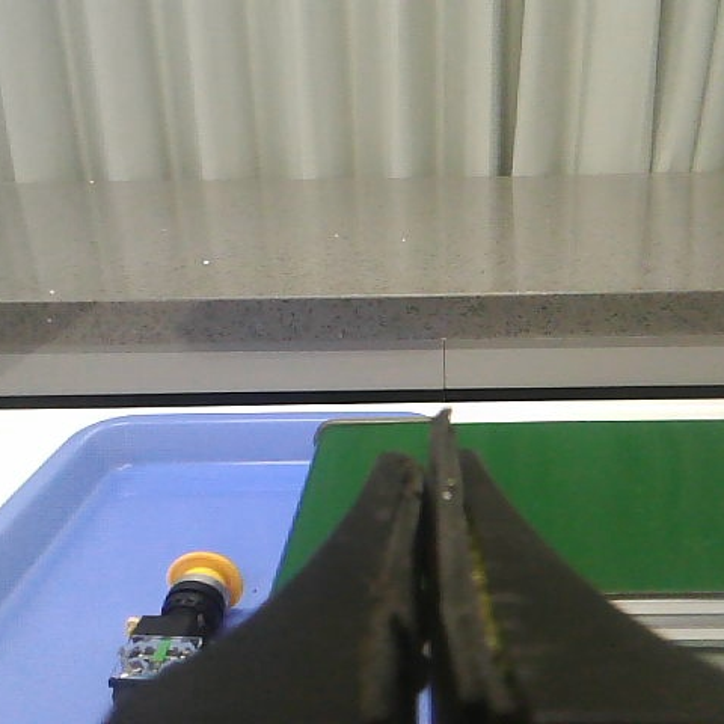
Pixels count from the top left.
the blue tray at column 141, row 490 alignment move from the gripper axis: 17.8 cm left, then 19.2 cm down
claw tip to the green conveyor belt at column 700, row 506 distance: 27.1 cm
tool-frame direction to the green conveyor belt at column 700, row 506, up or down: down
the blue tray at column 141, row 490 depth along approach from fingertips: 32.0 cm
